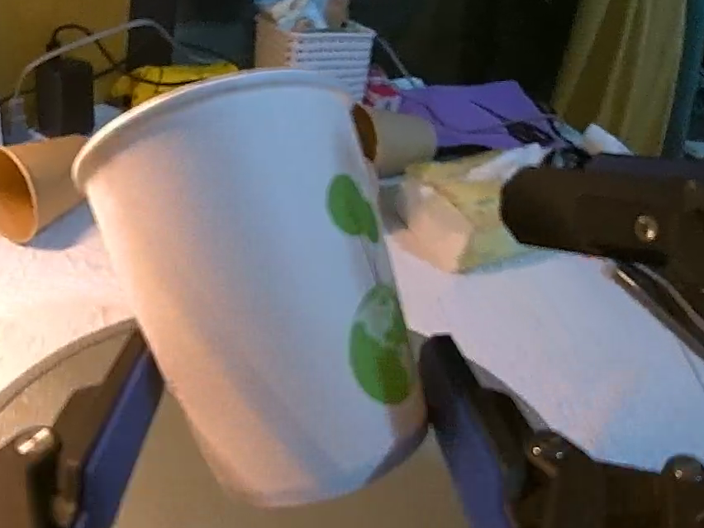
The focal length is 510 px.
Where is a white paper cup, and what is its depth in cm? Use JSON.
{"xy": [233, 195], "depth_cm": 9.0}
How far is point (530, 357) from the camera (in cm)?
28.8
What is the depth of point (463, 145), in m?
0.482
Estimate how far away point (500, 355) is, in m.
0.288
